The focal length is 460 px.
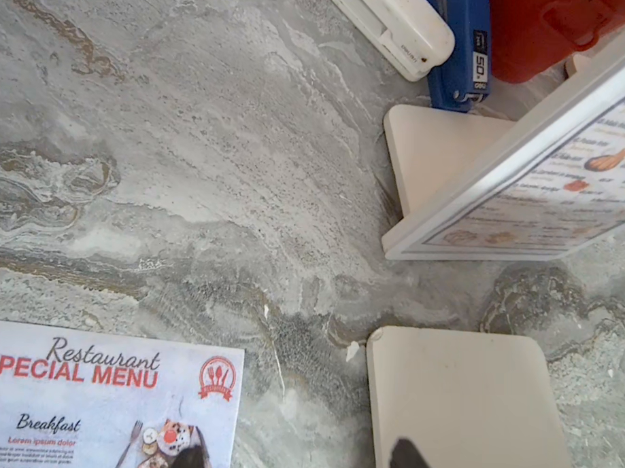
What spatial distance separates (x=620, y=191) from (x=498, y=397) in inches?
5.59

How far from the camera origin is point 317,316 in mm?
287

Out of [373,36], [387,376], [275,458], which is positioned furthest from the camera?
[373,36]

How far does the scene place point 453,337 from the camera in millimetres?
317

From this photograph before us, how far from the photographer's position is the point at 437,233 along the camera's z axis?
0.913 ft

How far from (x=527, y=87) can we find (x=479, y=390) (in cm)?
24.1

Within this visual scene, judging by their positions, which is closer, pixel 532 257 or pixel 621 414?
pixel 532 257

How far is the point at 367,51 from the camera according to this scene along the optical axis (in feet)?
1.082

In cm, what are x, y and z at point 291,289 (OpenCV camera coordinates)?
(-1.4, 3.1, 28.3)

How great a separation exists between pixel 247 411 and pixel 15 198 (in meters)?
0.163

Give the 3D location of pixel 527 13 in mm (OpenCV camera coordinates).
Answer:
(152, -147, 320)

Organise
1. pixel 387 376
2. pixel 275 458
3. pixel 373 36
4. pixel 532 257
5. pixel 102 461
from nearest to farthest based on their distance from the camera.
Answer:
pixel 102 461
pixel 275 458
pixel 387 376
pixel 373 36
pixel 532 257

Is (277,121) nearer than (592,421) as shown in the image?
Yes

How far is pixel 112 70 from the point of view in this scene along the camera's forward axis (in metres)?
0.256

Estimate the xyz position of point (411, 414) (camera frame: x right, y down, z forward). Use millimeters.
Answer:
(60, 101, 288)

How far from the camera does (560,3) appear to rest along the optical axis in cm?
30.0

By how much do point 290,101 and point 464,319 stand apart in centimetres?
18.8

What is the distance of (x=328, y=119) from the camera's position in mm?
309

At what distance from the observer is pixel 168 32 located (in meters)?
0.271

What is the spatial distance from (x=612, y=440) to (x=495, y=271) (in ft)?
0.519

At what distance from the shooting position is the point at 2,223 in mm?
225

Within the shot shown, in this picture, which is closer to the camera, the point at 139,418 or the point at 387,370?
the point at 139,418

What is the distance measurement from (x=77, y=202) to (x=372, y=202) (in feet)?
0.598
